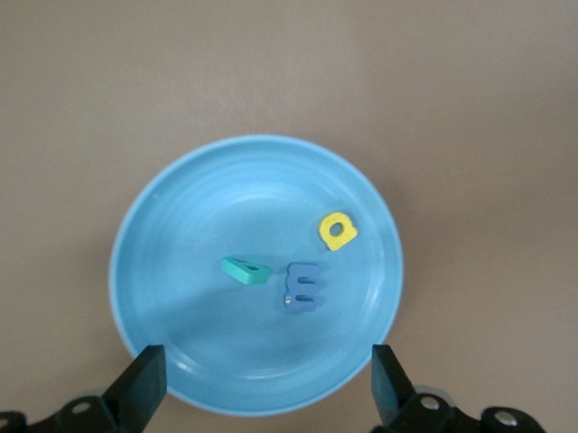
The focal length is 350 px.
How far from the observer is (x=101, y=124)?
0.755ft

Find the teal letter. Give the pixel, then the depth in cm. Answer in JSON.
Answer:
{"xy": [244, 270], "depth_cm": 23.3}

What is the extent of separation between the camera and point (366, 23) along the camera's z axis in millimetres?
250

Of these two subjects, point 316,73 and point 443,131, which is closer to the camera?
point 316,73

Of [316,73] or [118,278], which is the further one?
[316,73]

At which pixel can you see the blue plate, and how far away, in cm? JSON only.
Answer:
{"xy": [163, 271], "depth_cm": 24.1}

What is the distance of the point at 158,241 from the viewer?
0.237 metres

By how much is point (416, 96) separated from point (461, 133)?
0.048m

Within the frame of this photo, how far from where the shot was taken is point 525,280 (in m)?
0.301

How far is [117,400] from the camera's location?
0.113 metres

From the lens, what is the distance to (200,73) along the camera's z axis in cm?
23.6

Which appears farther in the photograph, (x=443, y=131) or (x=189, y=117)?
(x=443, y=131)

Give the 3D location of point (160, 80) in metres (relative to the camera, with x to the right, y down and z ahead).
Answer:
(-0.088, -0.094, 0.233)

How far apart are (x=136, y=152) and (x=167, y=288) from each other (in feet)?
0.312

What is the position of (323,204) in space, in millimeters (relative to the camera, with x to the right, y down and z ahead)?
(23, -12, 254)

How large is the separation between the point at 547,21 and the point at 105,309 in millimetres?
399

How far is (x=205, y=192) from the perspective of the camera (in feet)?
0.785

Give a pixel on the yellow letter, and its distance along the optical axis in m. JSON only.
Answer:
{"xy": [336, 231], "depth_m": 0.260}

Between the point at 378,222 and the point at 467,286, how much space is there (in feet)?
0.357

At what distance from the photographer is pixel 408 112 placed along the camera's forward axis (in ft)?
0.867
